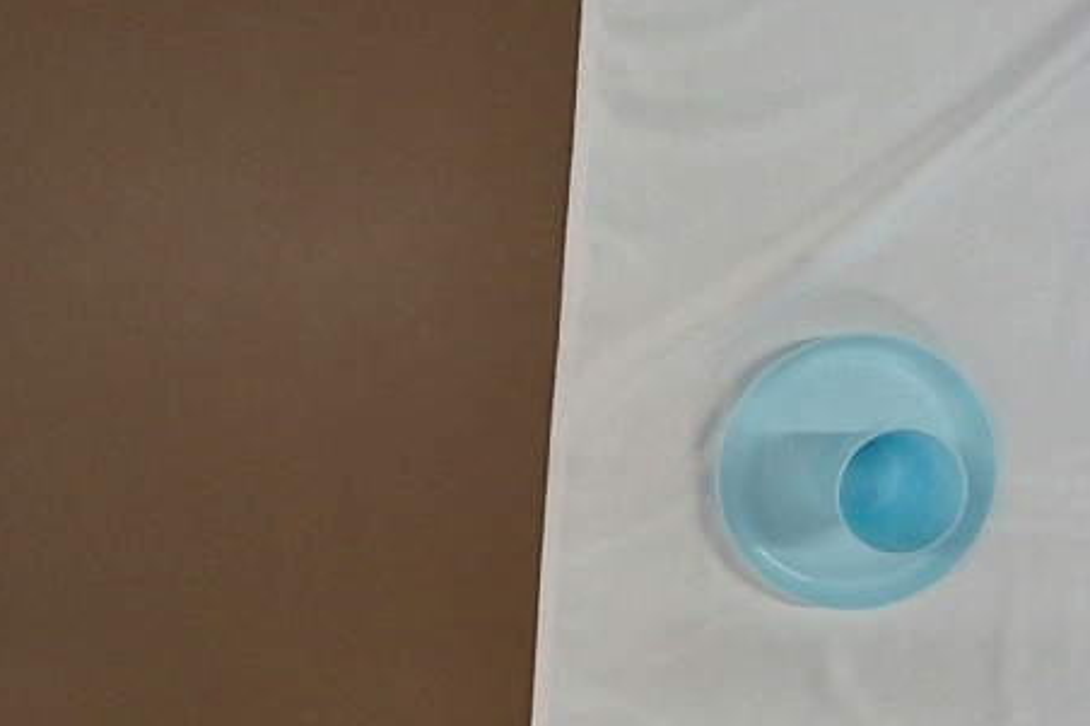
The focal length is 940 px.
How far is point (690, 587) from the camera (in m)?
0.651
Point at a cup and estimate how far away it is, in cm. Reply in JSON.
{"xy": [898, 488], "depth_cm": 60.7}
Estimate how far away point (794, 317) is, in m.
0.620
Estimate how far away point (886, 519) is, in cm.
60.7
